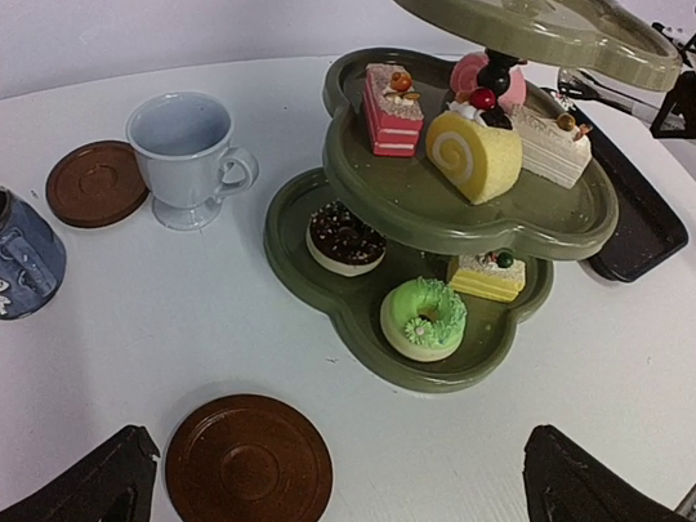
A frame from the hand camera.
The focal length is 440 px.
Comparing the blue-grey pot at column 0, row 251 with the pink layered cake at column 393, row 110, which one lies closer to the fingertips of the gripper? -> the pink layered cake
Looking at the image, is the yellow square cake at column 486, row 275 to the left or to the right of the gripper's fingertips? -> right
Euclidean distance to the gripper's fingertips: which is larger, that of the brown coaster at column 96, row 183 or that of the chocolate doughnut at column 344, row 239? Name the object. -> the brown coaster
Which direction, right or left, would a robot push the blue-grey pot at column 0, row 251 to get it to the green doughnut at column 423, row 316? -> right
